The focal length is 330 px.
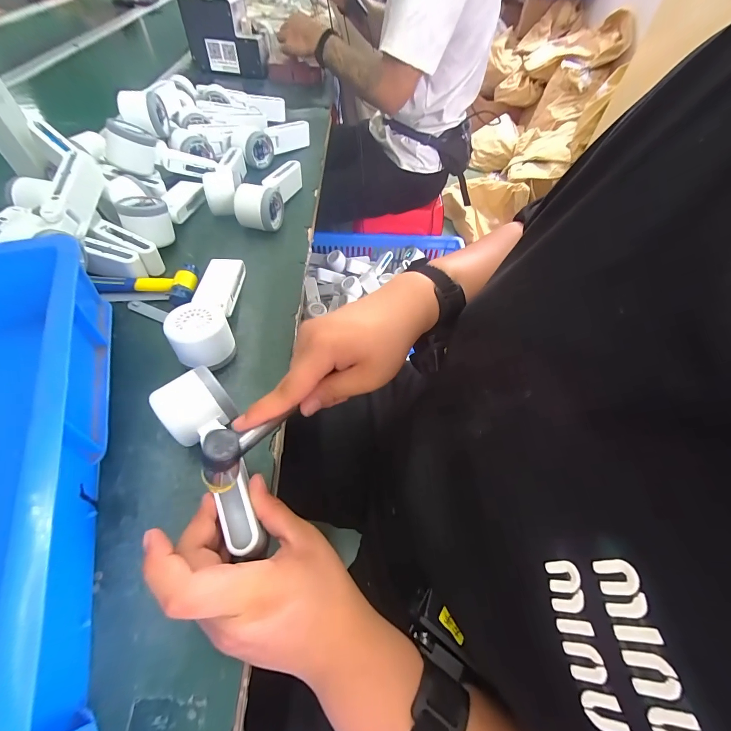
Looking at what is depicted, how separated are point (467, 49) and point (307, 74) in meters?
0.408

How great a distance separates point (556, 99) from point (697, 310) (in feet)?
8.358

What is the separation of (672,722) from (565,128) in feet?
8.366

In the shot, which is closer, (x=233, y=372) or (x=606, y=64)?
(x=233, y=372)

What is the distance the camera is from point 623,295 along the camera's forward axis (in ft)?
0.623

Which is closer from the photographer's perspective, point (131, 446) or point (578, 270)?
point (578, 270)

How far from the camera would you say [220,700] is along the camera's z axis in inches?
8.64

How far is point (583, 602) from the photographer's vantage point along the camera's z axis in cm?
15.8

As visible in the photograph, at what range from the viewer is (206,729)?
0.211 metres

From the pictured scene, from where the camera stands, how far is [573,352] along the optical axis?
0.672ft

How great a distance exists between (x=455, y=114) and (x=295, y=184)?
62.7 cm

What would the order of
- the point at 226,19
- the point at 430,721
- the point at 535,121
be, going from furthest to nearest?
the point at 535,121, the point at 226,19, the point at 430,721

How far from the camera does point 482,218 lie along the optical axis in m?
1.803

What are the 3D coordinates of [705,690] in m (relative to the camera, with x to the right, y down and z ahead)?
(0.125, 0.119, 0.122)

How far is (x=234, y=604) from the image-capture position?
186 millimetres

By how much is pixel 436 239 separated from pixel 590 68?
1.822 m

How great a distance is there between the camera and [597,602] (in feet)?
0.507

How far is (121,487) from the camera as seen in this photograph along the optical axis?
292 mm

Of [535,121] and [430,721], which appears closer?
[430,721]

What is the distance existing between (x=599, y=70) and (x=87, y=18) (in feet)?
8.206

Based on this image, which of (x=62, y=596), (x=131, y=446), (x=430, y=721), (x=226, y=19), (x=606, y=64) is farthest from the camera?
(x=606, y=64)

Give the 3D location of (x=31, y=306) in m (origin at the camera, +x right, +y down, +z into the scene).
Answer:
(-0.348, -0.061, 0.346)

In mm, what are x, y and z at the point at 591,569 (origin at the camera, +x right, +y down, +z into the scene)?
(110, 99, 161)
